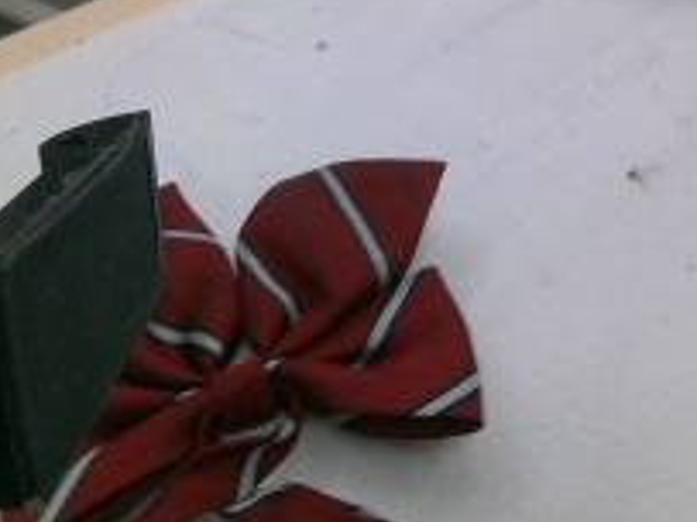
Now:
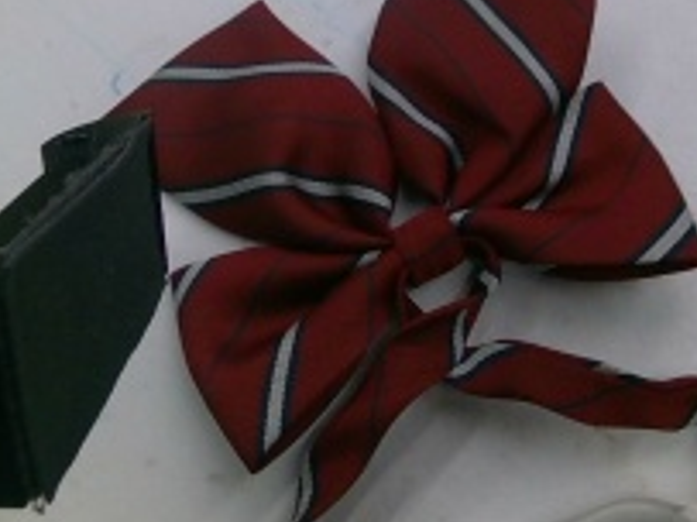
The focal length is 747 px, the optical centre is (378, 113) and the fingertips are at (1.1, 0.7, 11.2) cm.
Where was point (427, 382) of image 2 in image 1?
[198, 510]
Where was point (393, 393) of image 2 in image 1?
[161, 515]
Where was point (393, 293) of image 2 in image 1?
[196, 426]
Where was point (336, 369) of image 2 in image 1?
[117, 485]
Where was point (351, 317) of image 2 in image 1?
[149, 443]
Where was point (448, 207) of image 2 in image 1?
[268, 356]
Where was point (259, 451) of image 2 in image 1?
out of view
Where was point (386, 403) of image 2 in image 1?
out of view
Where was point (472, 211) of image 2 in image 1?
[286, 360]
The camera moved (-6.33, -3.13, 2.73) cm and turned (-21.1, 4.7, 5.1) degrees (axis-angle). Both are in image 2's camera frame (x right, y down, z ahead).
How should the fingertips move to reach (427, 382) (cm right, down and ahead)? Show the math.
Match in image 1: (198, 510)
Lens distortion: small
Corrected for the turn = (198, 510) rotated by (21.1, -4.7, -5.1) degrees = (177, 223)
Disparity in x = 177 - 427 = -250 px
Pixels from centre = 177 - 378 = -201 px
Depth = (focal length * move right - pixels from centre * move ahead) / disparity = (747 * (-6.33) - (-201) * 2.73) / (-250) = (-4728.51 - (-548.73)) / (-250) = -4179.78 / (-250) = 16.7 cm
Right of the camera = (x - centre x) * depth / focal length = (427 - 378) * 16.7 / 747 = 1.1 cm
Down from the camera = (y - centre y) * depth / focal length = (382 - 113) * 16.7 / 747 = 6.0 cm
From the fingertips = (right, down, depth) - fingertips = (1.1, 6.0, 16.7) - (1.1, 0.7, 11.2) = (0.0, 5.3, 5.5) cm
If I closed now, would that point be between the fingertips? no
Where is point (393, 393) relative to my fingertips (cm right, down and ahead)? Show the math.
Match in image 1: (161, 515)
Lens distortion: small
Corrected for the turn = (161, 515) rotated by (21.1, -4.7, -5.1) degrees = (144, 231)
Disparity in x = 144 - 393 = -249 px
Pixels from centre = 144 - 378 = -234 px
Depth = (focal length * move right - pixels from centre * move ahead) / disparity = (747 * (-6.33) - (-234) * 2.73) / (-249) = (-4728.51 - (-638.82)) / (-249) = -4089.69 / (-249) = 16.4 cm
Right of the camera = (x - centre x) * depth / focal length = (393 - 378) * 16.4 / 747 = 0.3 cm
Down from the camera = (y - centre y) * depth / focal length = (393 - 113) * 16.4 / 747 = 6.1 cm
From the fingertips = (right, down, depth) - fingertips = (0.3, 6.1, 16.4) - (1.1, 0.7, 11.2) = (-0.8, 5.4, 5.2) cm
If I closed now, would that point be between the fingertips? no
